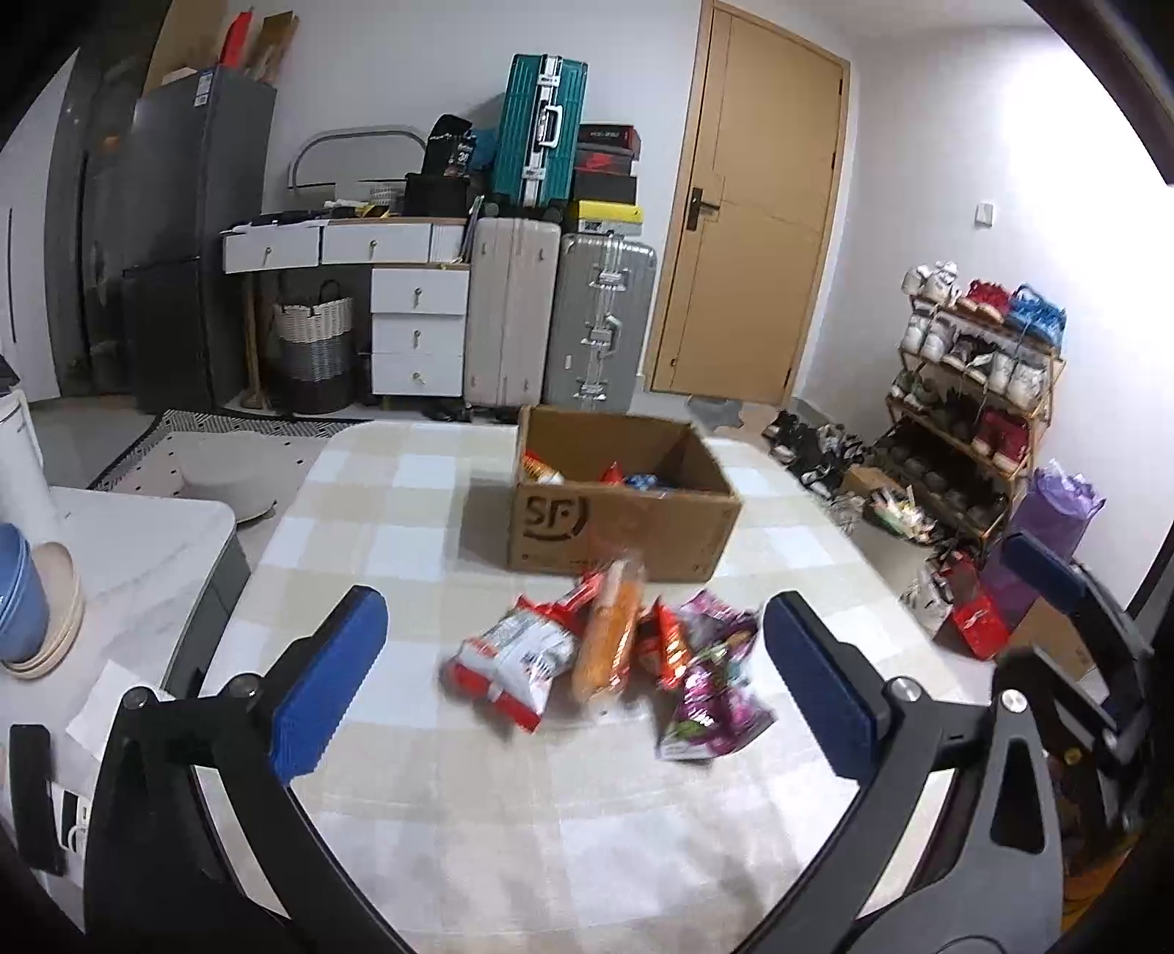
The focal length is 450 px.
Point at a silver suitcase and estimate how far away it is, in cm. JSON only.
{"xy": [605, 273], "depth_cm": 156.4}
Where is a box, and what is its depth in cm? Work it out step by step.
Location: (564, 528)
Opposite edges: (514, 487), (740, 507)
Size in the image = √((740 - 514)² + (507 - 487)²) = 227 px
Real size ≈ 23.5 cm
Depth = focal length × real size / size in the image = 450 × 23.5 / 227 = 46.6 cm
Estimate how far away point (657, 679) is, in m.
0.377
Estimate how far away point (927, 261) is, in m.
1.579
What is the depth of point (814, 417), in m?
2.421
